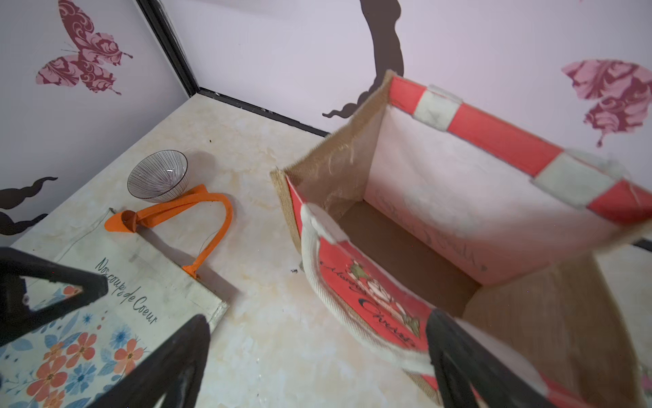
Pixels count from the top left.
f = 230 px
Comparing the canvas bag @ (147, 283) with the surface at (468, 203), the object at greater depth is the canvas bag @ (147, 283).
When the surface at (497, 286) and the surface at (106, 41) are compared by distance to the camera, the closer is the surface at (497, 286).
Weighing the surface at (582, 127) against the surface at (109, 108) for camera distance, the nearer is the surface at (582, 127).
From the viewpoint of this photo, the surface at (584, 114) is 13.3 inches away.
